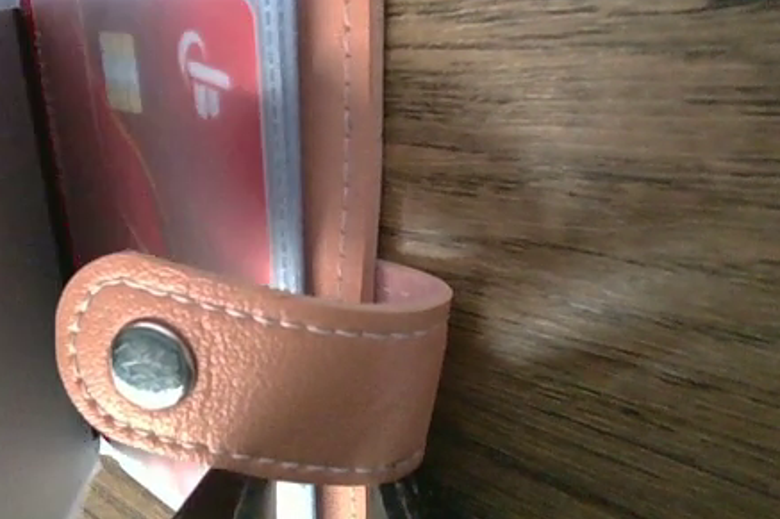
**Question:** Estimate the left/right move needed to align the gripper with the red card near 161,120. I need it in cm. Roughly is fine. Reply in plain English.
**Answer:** The lateral move that lines the hand up with the red card near 161,120 is 2cm left.

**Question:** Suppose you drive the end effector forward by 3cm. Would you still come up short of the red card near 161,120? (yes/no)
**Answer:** No

